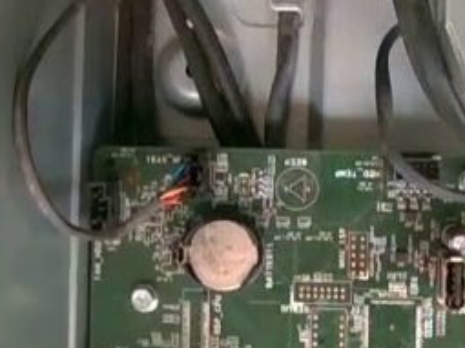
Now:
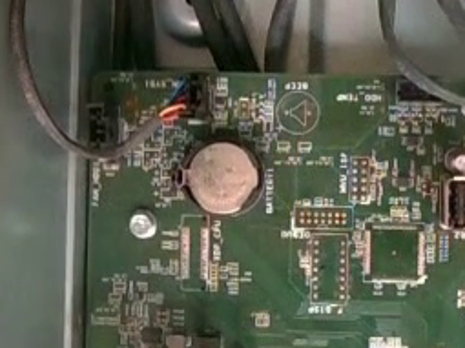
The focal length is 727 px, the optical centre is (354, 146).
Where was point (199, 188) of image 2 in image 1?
[200, 265]
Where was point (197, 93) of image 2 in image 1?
[198, 175]
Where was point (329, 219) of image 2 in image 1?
[328, 294]
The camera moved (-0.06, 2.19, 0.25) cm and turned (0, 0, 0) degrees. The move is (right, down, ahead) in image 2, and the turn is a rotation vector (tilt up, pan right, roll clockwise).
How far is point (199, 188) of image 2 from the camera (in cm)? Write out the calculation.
Match in image 1: (200, 265)
Lens distortion: small
Without the rotation = (200, 265) rotated by (0, 0, 0) degrees = (200, 265)
Disparity in y = 265 − 188 = 77 px
Pixels from centre = 265 − 146 = 119 px
Depth = (focal length × move down − pixels from centre × move ahead) ÷ disparity = (727 × 2.19 − 119 × 0.25) ÷ 77 = (1592.13 − 29.75) ÷ 77 = 1562.38 ÷ 77 = 20.3 cm
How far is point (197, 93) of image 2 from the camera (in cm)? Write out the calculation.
Match in image 1: (198, 175)
Lens distortion: small
Without the rotation = (198, 175) rotated by (0, 0, 0) degrees = (198, 175)
Disparity in y = 175 − 93 = 82 px
Pixels from centre = 175 − 146 = 29 px
Depth = (focal length × move down − pixels from centre × move ahead) ÷ disparity = (727 × 2.19 − 29 × 0.25) ÷ 82 = (1592.13 − 7.25) ÷ 82 = 1584.88 ÷ 82 = 19.3 cm
